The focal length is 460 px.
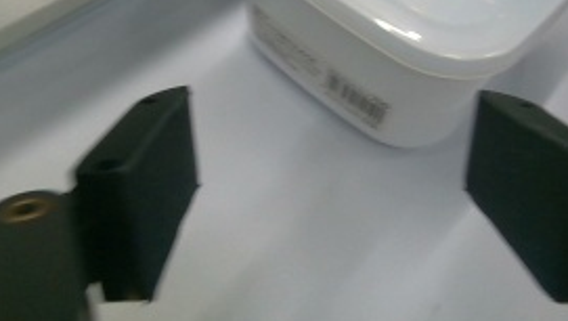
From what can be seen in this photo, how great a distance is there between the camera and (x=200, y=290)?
0.505ft

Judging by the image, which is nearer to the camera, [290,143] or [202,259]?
[202,259]

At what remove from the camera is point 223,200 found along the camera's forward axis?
0.170m

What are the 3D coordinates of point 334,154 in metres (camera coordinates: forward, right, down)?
(0.183, 0.020, -0.003)

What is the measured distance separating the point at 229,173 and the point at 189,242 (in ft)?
0.098

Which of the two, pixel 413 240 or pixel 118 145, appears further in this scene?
pixel 413 240

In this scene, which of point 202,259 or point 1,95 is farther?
point 1,95

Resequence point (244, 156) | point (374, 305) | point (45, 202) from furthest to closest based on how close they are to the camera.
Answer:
1. point (244, 156)
2. point (374, 305)
3. point (45, 202)

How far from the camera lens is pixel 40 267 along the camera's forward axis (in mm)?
62

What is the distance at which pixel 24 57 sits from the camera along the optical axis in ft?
0.643

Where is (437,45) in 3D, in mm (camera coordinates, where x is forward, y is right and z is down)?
(128, 44, -33)

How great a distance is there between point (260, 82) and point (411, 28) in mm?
83

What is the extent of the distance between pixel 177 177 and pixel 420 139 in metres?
0.112

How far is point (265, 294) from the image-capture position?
0.155m

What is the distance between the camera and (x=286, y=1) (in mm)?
158

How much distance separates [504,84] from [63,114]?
192mm

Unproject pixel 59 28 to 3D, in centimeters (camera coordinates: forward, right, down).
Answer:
(20.5, -10.1, -6.0)

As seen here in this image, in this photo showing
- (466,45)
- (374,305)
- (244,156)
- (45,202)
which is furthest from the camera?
(244,156)

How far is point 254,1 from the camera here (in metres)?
0.174

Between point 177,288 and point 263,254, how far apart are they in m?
0.030

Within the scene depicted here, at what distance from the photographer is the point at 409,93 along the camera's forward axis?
0.493 ft

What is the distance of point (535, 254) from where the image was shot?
0.277ft

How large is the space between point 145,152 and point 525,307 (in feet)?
0.469
